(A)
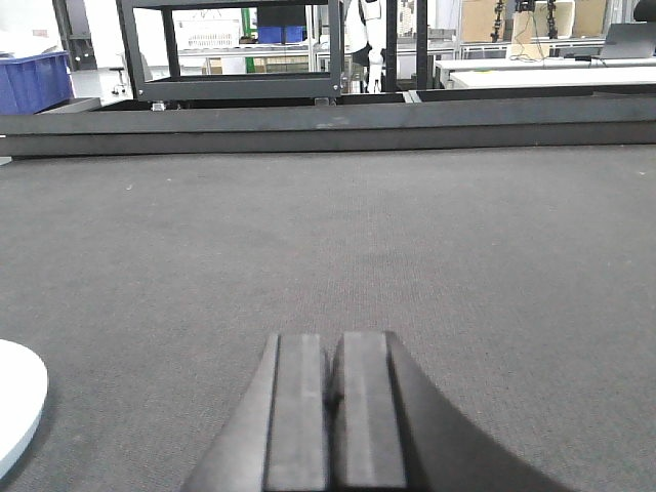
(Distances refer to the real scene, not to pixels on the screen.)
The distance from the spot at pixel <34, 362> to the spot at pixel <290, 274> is 22.8 centimeters.
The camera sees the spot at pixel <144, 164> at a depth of 93.7 centimeters.
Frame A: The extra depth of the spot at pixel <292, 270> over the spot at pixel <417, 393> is 42.7 centimeters.
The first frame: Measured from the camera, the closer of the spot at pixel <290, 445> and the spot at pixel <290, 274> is the spot at pixel <290, 445>.
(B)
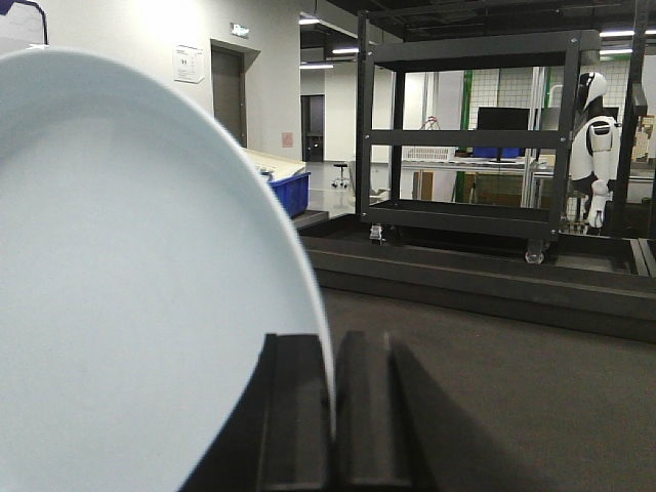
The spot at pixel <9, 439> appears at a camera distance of 17.0 centimeters.
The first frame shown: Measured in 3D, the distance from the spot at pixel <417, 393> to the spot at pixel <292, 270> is 43.0 centimeters.
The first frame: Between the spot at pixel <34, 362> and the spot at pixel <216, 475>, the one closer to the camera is the spot at pixel <216, 475>.
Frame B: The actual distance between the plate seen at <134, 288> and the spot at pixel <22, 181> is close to 5.3 centimeters.
